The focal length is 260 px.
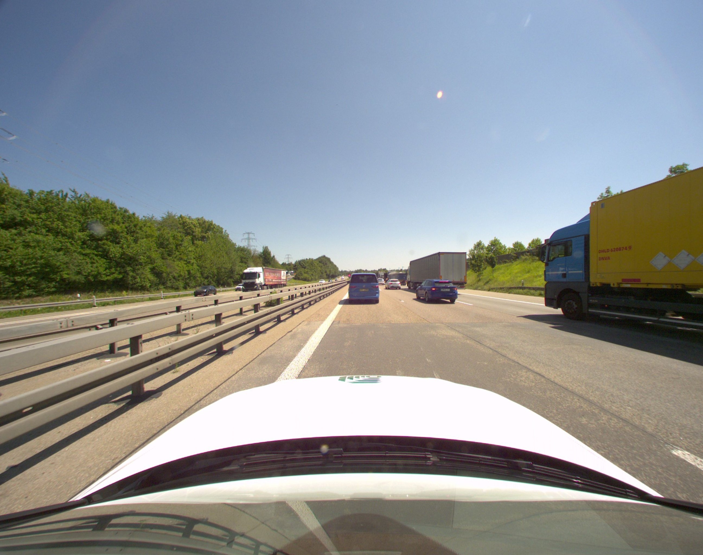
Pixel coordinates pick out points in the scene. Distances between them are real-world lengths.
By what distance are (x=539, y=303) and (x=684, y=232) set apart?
33.1 ft

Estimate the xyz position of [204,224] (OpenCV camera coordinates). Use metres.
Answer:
(-39.59, -13.16, 68.67)

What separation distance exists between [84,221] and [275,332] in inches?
1496

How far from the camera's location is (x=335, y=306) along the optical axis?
14.4m

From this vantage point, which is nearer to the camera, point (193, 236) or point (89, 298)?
point (89, 298)

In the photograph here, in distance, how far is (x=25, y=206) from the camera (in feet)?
82.6

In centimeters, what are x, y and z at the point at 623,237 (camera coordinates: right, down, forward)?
(773, -110, 761)

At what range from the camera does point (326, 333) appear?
7.33 m

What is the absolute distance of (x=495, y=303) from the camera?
1574 cm

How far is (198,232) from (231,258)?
9.89 meters

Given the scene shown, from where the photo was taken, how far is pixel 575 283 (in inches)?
368

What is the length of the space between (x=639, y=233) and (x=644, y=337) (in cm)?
277

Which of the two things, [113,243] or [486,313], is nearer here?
[486,313]

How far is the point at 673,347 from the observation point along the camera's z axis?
18.3 feet

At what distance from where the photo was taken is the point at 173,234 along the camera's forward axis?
51475 millimetres

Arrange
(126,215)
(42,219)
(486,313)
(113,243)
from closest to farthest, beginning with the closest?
(486,313), (42,219), (113,243), (126,215)

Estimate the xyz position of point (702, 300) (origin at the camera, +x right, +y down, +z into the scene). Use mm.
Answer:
(8576, 591, 6519)

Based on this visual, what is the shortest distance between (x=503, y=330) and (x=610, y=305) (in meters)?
3.57

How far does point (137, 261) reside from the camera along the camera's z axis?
117ft

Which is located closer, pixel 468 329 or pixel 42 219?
pixel 468 329

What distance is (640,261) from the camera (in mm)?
7161

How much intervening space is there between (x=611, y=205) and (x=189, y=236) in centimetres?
7513

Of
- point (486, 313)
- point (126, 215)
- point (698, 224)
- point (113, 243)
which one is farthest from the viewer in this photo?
point (126, 215)
